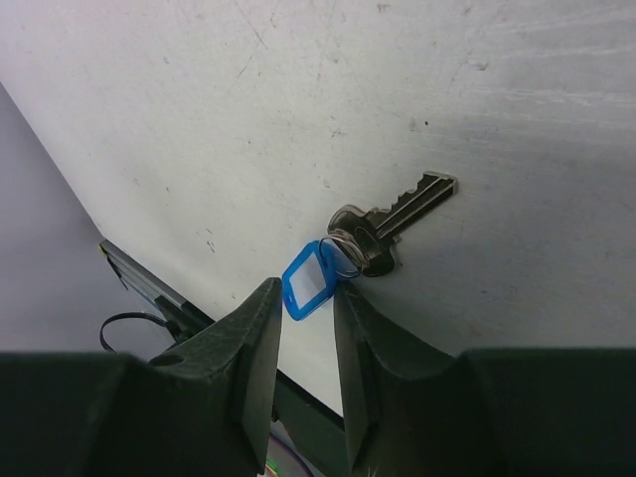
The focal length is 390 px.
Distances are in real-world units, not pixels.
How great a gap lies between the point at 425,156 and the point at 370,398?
55 mm

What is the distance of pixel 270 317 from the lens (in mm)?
109

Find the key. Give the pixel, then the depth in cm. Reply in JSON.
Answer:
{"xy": [397, 214], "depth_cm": 10.7}

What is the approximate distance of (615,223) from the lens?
7.0cm

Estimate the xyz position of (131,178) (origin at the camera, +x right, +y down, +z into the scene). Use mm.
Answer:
(-130, -41, 274)

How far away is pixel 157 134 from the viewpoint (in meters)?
0.196

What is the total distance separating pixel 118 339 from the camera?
0.640 metres

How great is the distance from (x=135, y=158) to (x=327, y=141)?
0.584 feet

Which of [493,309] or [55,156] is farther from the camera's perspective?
[55,156]

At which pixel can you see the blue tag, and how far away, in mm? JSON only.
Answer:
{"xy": [308, 280], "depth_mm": 152}

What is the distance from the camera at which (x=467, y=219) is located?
0.302 ft

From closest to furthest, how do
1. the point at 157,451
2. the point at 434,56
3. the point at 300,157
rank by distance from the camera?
the point at 157,451
the point at 434,56
the point at 300,157

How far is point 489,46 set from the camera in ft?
0.224

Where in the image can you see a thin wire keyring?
(345,254)

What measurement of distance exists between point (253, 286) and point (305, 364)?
0.058m

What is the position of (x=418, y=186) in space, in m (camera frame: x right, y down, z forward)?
(0.025, -0.013, 0.097)

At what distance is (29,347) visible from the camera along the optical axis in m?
0.547

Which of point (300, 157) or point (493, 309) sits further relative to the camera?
point (300, 157)

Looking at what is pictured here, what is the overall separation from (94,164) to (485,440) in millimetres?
372

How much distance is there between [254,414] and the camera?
80 mm
